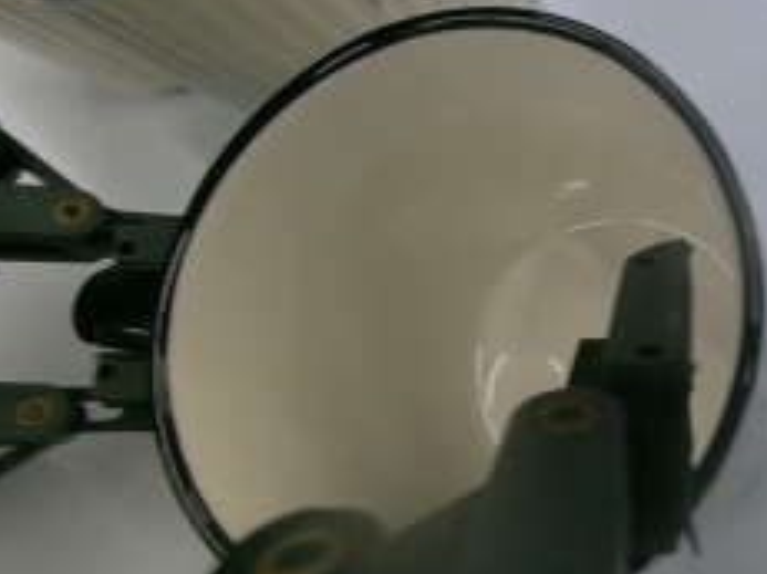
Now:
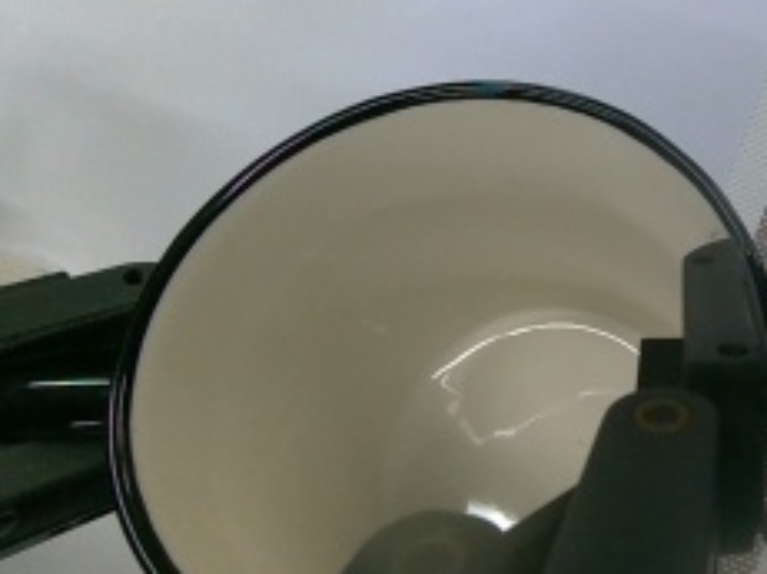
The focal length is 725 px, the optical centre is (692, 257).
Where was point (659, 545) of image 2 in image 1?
on the gripper
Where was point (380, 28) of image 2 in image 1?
out of view
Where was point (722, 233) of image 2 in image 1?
moved
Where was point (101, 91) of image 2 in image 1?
out of view
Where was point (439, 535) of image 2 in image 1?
on the gripper
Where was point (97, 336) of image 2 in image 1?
moved
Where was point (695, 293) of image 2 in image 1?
on the gripper
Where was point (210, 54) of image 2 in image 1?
out of view
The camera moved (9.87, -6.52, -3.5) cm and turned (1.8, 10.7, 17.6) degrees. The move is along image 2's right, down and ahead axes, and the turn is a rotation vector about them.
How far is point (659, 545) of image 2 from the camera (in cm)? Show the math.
In image 1: it moves with the camera, so can't triangulate
Depth ~ 5.3 cm
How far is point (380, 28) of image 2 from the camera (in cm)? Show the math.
In image 1: out of view, so can't triangulate
Depth ~ 26.1 cm
